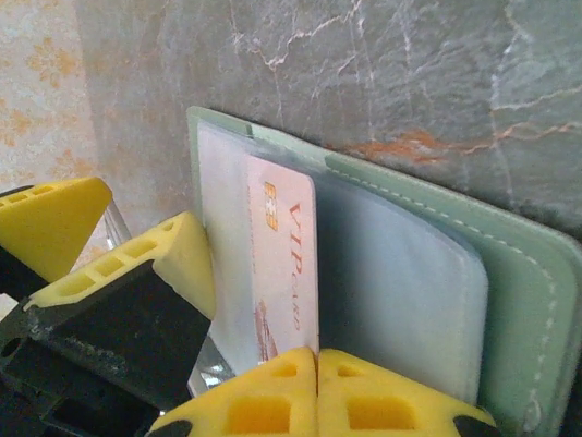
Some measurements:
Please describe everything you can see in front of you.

A pale green card holder with white stitching and clear plastic pockets lies open on a grey, marble-like surface with white and rusty veins. A pale pink VIP card with a gold chip is at the pockets, near yellow gripper fingertips at the bottom of the view. More yellow and black gripper parts are on the left, and a cream surface with a yellow floral pattern shows at the upper left.

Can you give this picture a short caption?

Yellow-tipped grippers at a green card holder

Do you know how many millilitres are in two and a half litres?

2,500 millilitres

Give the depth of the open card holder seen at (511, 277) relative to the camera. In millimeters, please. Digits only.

62

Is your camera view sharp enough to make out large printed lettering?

Yes, the large lettering is readable, though the picture is a little soft and grainy.

